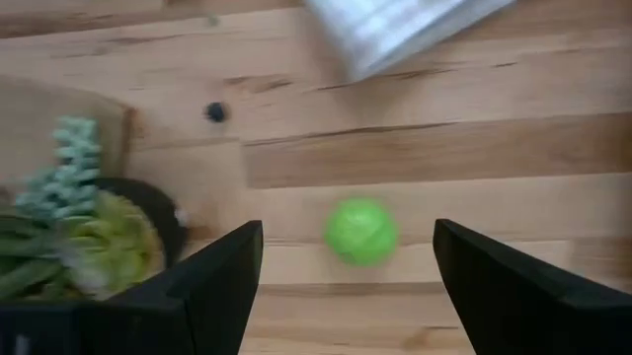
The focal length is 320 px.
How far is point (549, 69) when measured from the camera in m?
0.224

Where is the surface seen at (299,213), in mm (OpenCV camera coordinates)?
(-18, 29, 266)

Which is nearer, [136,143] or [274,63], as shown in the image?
[274,63]

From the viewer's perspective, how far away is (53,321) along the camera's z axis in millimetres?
35

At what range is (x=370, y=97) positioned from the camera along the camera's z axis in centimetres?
23.8

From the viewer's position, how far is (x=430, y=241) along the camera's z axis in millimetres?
263

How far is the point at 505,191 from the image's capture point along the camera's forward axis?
0.811 feet

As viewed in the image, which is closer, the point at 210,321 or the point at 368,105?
the point at 210,321

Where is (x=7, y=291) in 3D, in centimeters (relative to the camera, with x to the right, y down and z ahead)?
(-18.3, 6.6, 18.5)

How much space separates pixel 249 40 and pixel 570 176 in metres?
0.260

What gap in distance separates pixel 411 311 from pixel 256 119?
0.209 metres

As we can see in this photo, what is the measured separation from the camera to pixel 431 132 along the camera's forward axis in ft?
0.787

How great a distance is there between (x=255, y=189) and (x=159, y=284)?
202 mm

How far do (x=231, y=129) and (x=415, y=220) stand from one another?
0.164 meters

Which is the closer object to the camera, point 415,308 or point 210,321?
point 210,321

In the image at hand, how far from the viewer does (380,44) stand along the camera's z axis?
0.199m

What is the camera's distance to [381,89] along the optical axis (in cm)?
23.6

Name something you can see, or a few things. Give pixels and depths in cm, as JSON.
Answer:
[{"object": "round green ball", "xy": [360, 232], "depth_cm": 22.3}]
